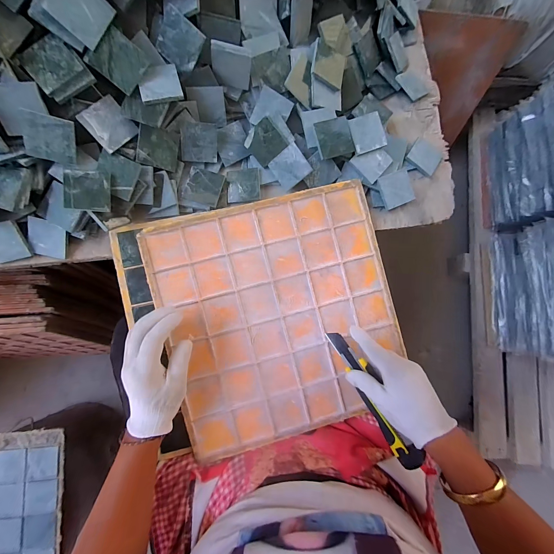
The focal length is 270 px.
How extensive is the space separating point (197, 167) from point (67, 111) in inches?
6.21

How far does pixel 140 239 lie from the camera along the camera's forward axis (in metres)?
0.37

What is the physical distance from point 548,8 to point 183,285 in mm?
1041

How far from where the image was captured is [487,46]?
27.07 inches

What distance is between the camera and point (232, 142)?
393 mm

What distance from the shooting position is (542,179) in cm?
70.4

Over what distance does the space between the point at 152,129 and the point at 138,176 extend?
62 mm

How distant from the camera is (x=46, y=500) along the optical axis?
0.42 metres

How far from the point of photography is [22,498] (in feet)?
1.35

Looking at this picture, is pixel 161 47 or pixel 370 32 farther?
pixel 370 32

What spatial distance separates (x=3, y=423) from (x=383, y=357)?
1.02 m

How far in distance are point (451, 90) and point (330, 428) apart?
93.5cm

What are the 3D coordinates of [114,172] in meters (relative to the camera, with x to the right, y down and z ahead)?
(-0.209, -0.134, 0.341)

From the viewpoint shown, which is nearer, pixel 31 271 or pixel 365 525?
pixel 365 525

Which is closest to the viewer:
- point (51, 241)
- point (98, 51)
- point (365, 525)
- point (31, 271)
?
point (365, 525)

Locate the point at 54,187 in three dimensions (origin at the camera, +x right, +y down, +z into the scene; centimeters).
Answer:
(-28.8, -11.5, 34.2)

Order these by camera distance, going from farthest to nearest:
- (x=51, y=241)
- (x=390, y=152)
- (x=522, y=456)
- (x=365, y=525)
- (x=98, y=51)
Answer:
(x=522, y=456) > (x=390, y=152) > (x=51, y=241) > (x=98, y=51) > (x=365, y=525)

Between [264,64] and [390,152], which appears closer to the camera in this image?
[264,64]

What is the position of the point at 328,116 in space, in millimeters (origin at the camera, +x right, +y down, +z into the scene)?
(71, -222, 378)

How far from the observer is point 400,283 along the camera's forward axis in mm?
979

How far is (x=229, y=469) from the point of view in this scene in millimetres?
341

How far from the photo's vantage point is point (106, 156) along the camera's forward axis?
0.34 m

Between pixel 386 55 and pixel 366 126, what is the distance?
15.6cm
